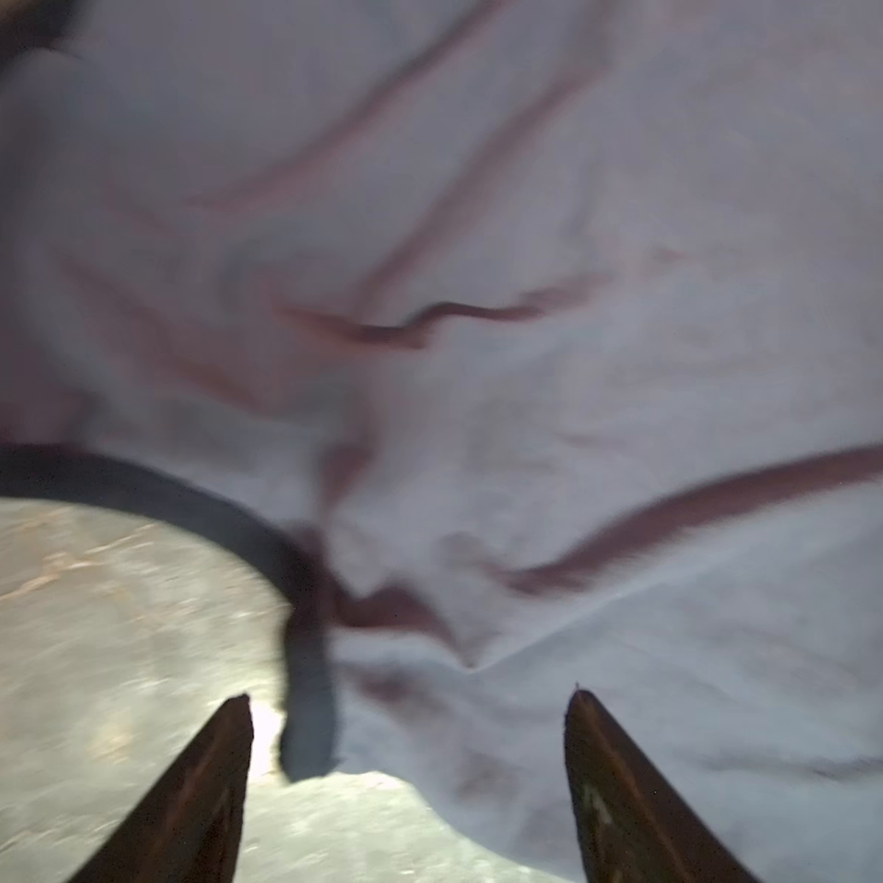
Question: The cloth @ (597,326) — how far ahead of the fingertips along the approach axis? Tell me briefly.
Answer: Measured along the approach axis, the fingertips are short of the cloth @ (597,326) by 154 mm.

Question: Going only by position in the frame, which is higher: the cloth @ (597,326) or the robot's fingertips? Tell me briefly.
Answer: The cloth @ (597,326) is higher in the frame.

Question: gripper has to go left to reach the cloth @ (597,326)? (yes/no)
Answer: no

